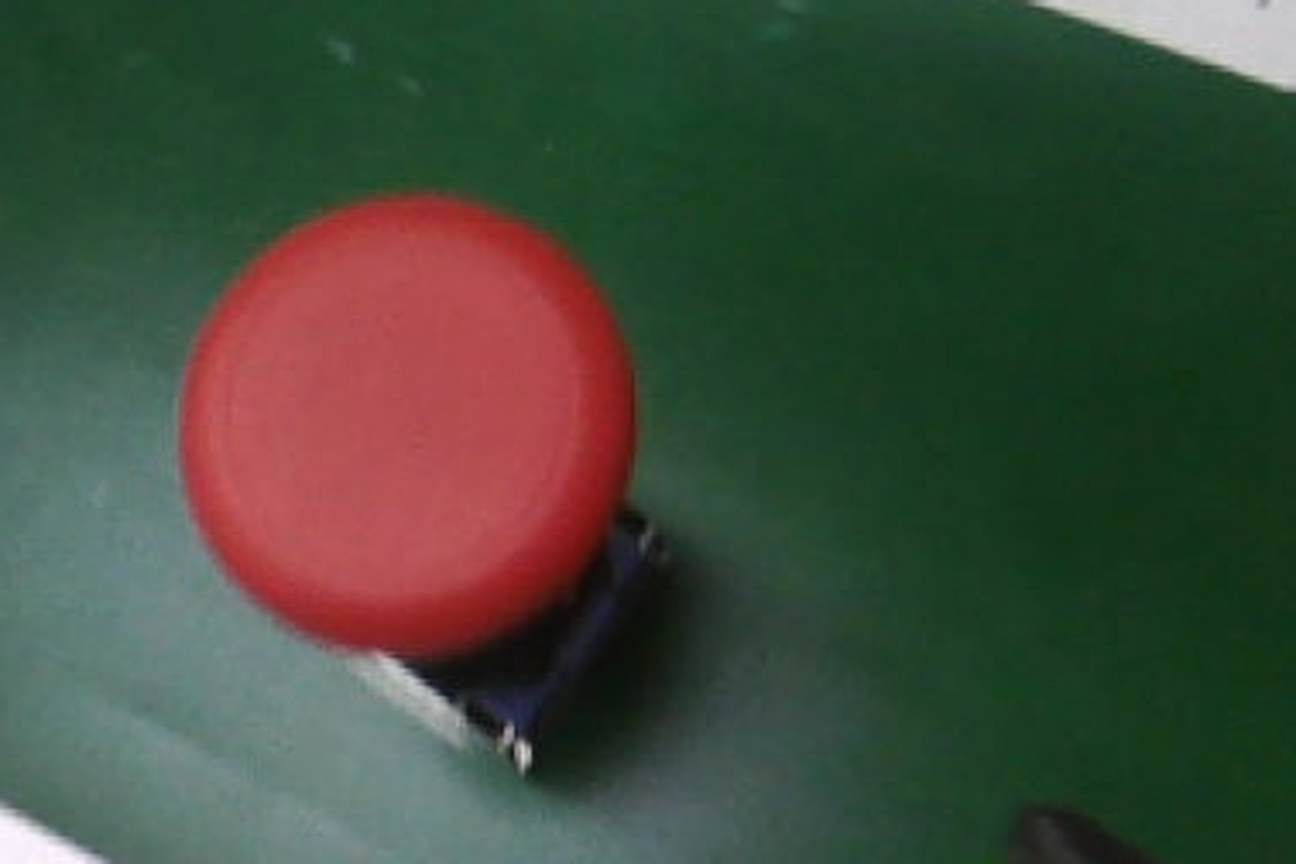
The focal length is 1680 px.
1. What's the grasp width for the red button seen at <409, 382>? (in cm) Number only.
3.3
